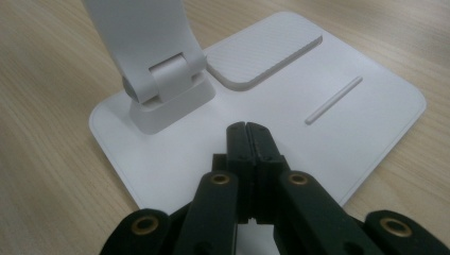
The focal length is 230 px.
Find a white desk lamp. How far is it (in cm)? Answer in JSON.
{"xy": [295, 83], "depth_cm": 14.2}
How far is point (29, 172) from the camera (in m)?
0.122
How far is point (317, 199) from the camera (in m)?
0.059
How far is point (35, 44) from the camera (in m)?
0.183
